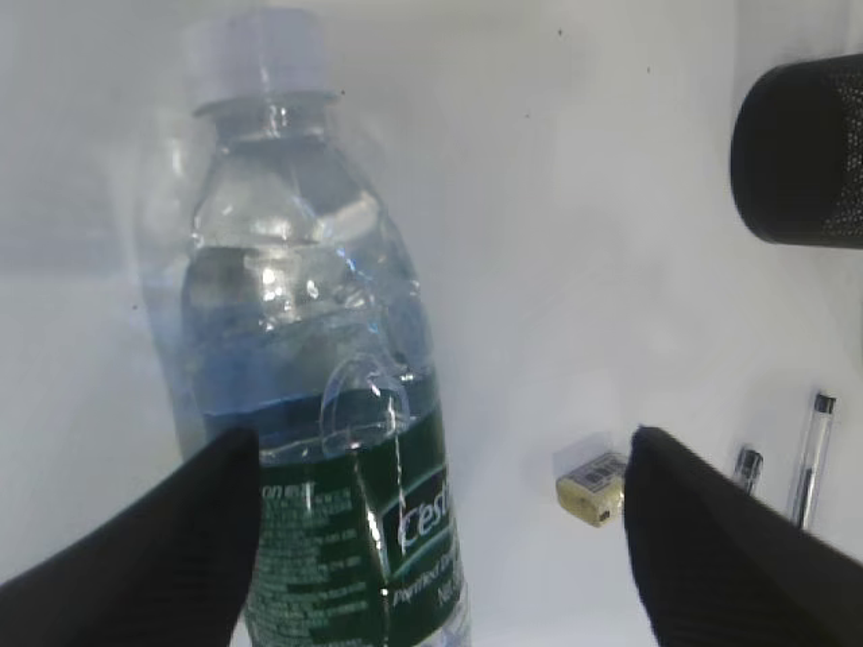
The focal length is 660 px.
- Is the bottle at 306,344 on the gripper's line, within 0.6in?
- no
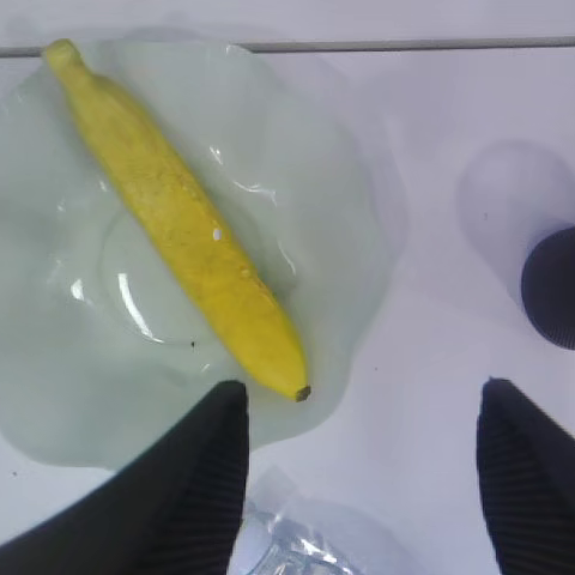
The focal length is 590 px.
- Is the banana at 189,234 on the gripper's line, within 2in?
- no
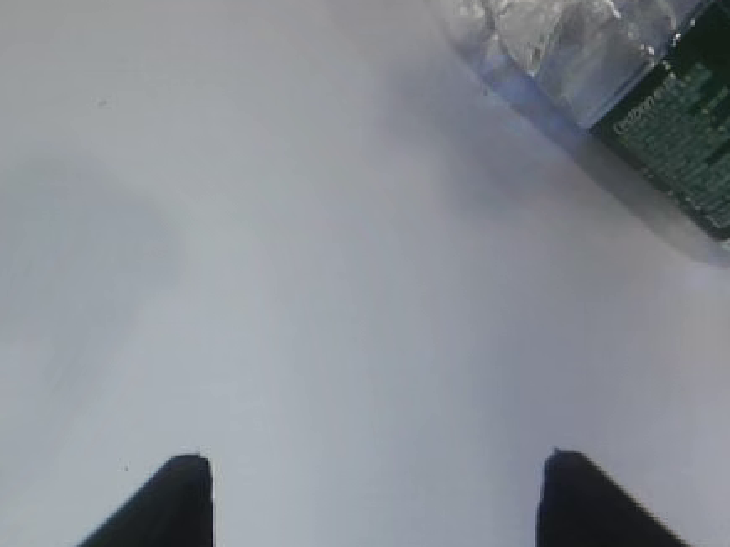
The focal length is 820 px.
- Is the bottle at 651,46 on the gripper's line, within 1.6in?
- no
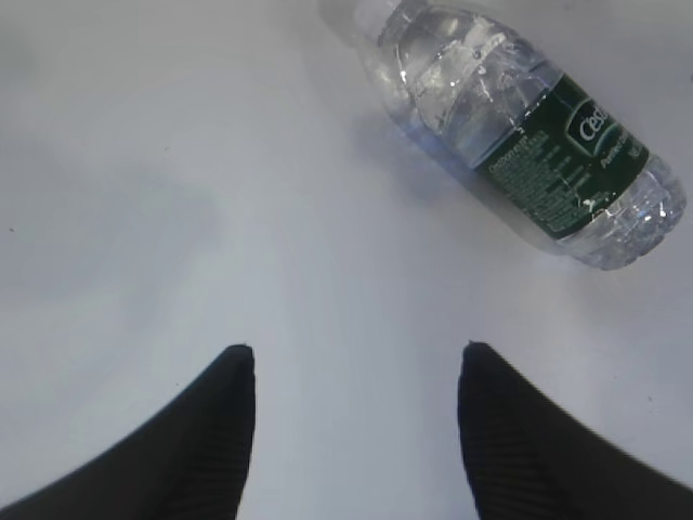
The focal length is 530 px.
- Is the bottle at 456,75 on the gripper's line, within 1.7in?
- no
